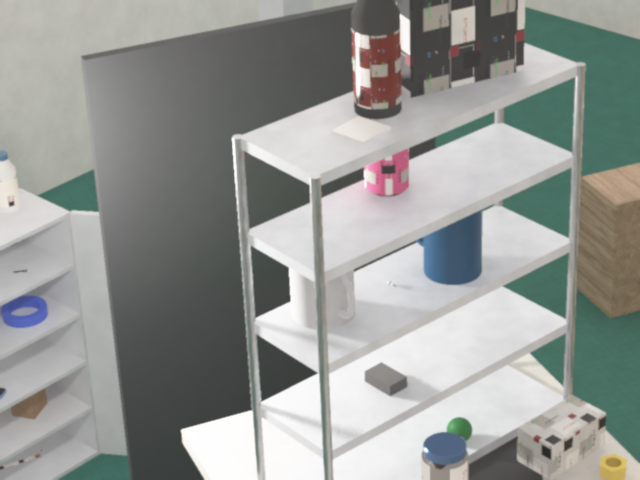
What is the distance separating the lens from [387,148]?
2.237m

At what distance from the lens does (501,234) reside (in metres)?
2.605

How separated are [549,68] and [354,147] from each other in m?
0.363

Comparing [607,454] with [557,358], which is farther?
[557,358]

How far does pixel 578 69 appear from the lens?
7.989 ft

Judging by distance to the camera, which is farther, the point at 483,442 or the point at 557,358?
the point at 557,358

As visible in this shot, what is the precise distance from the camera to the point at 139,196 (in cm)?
287.7

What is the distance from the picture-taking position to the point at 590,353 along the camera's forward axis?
4509 millimetres

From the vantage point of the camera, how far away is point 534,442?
2.564 m

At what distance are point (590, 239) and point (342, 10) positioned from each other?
195.1 cm

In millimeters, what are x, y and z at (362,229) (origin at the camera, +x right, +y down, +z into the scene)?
(58, -14, 2339)

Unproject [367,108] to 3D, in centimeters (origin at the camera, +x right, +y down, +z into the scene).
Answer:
(6.4, -17.7, 230.1)

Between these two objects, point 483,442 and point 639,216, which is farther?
point 639,216

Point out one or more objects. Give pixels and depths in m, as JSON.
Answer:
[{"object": "nut", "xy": [613, 467], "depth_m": 2.557}, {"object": "box", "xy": [561, 437], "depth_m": 2.556}]

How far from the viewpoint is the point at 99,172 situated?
2.827m

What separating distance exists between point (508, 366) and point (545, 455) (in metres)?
0.279

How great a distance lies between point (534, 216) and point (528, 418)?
2.536 m

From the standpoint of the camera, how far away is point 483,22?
2.358 m
